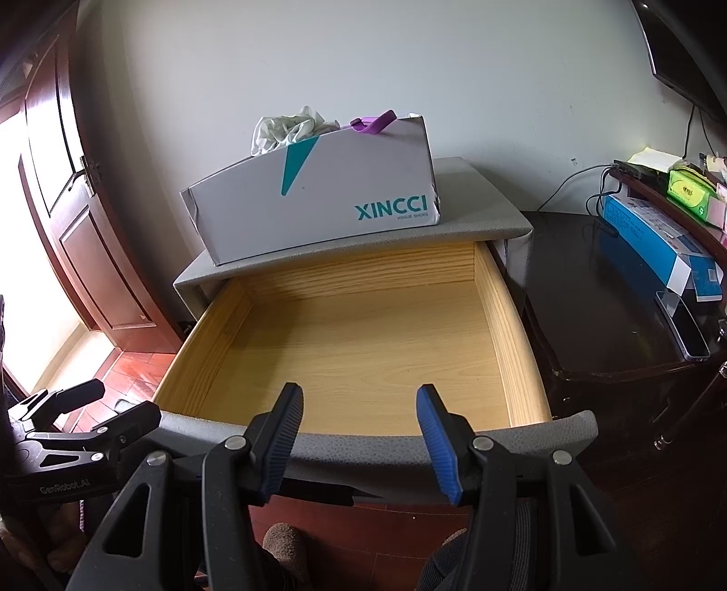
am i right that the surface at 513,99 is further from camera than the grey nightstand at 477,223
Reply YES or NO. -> YES.
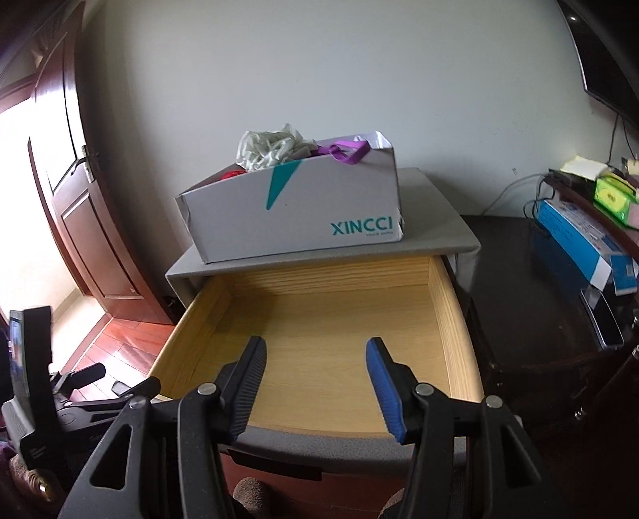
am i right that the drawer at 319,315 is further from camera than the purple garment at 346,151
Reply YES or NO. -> YES.
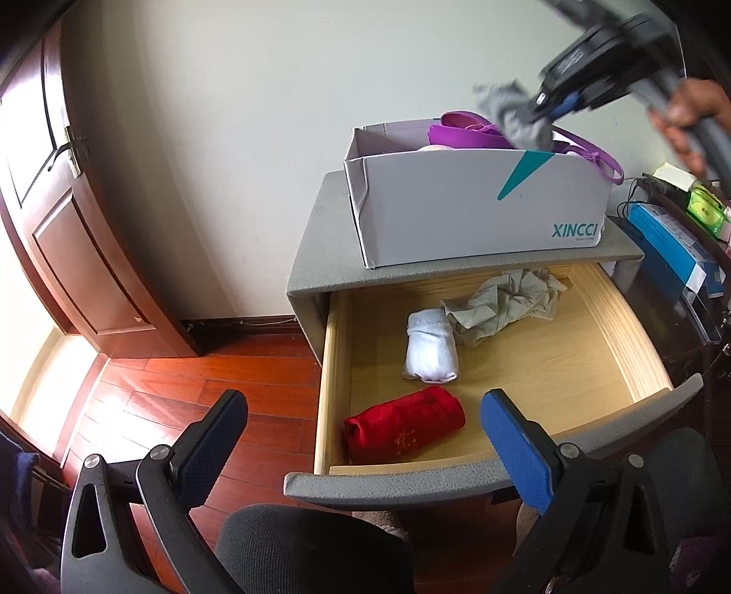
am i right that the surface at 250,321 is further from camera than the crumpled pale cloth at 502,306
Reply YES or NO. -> YES.
